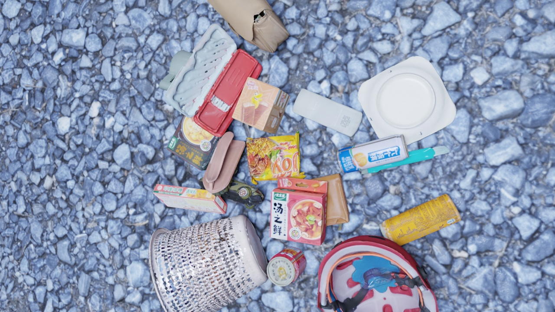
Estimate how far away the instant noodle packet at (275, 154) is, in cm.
88.4
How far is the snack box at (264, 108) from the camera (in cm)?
86.8
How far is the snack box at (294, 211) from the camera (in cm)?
83.2
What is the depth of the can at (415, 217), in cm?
78.6
